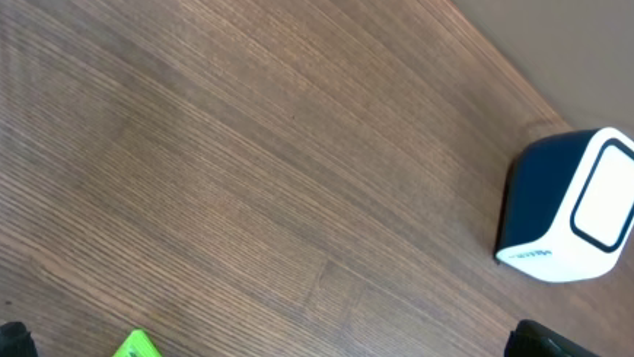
distance from camera to point (293, 134): 34.0 centimetres
Distance (point (293, 134), point (86, 123)): 13.9 centimetres
distance to point (375, 6) minus distance to point (86, 123): 14.2 centimetres
further back: point (585, 18) or point (292, 346): point (585, 18)
direct distance point (595, 185)–point (430, 226): 13.2 centimetres
